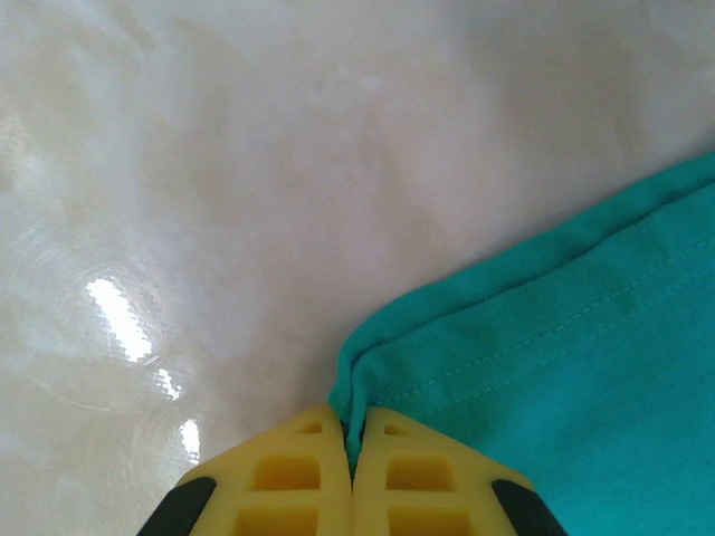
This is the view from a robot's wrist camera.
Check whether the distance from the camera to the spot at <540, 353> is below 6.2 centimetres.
No
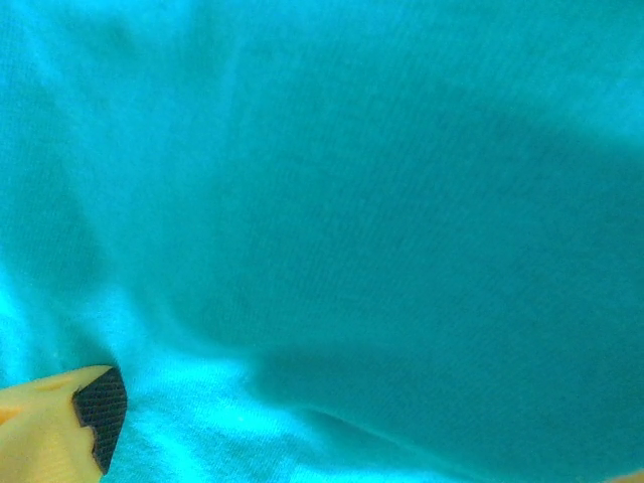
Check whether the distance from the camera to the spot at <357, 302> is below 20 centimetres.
Yes
